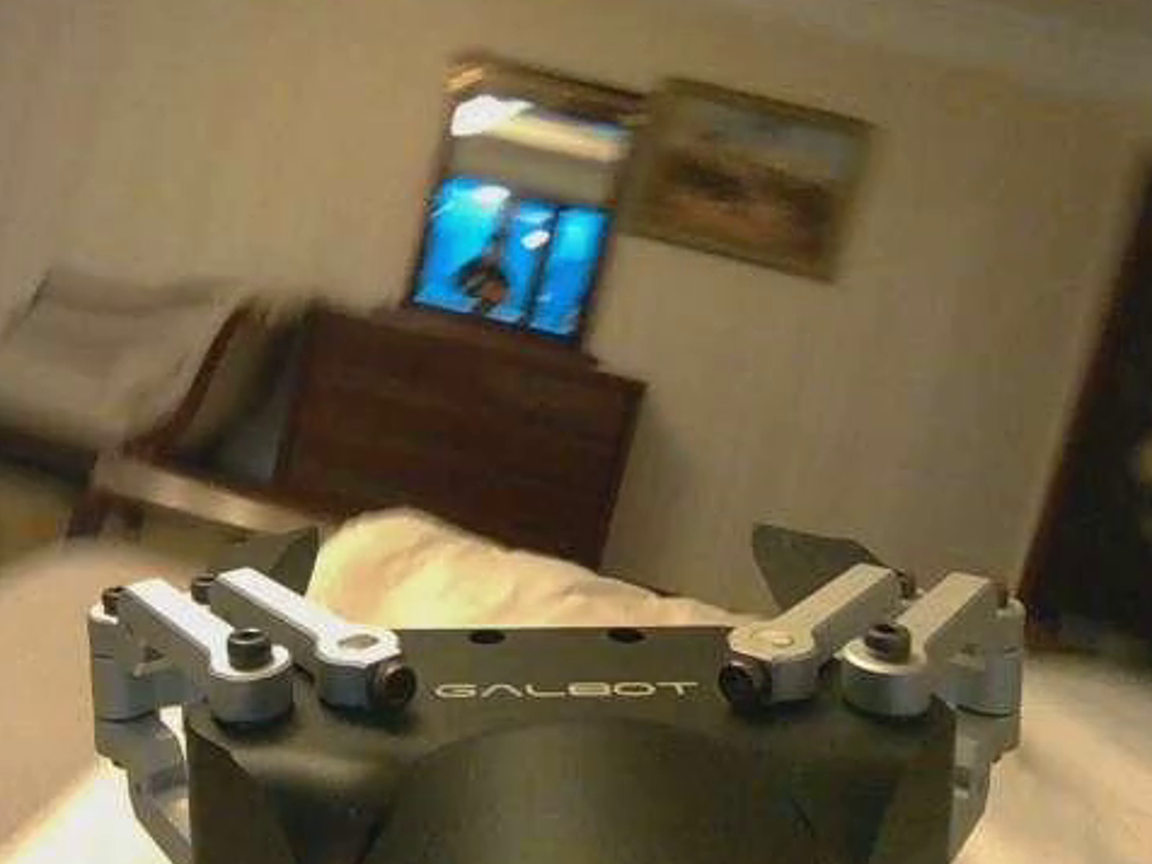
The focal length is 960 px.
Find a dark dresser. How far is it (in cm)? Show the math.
Pixel: (490, 429)
Edges: (296, 396), (623, 464)
Apparent size = √((623 - 296)² + (464 - 396)²) = 334 px
Actual size ≈ 109.5 cm
Depth = focal length · actual size / apparent size = 960 · 109.5 / 334 = 314.7 cm
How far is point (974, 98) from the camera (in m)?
3.47
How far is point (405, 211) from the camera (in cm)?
357.1
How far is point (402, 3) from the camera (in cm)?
354.2
